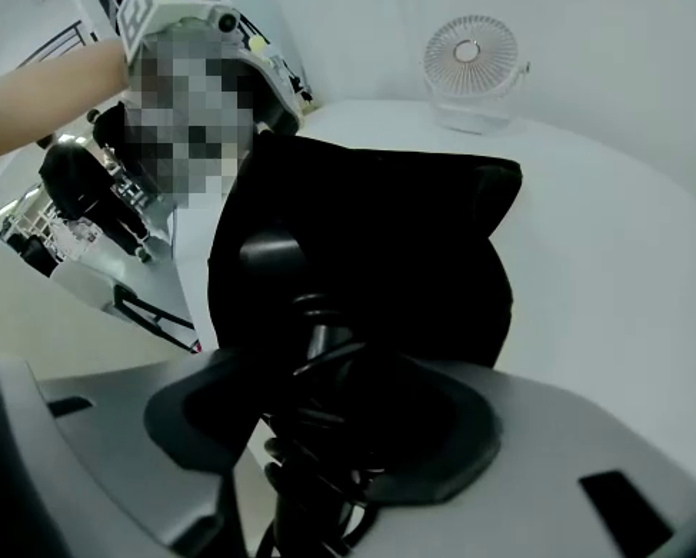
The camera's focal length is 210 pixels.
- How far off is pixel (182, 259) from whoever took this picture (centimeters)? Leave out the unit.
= 31
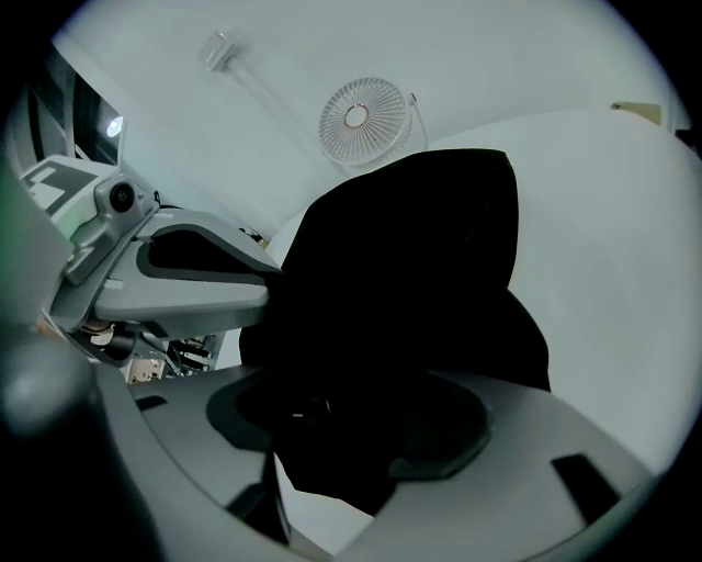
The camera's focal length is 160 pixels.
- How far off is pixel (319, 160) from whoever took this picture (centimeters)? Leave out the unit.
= 39
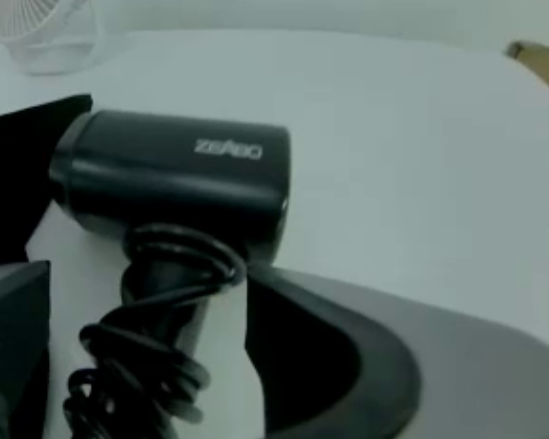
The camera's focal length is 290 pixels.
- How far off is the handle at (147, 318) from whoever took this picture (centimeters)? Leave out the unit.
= 11
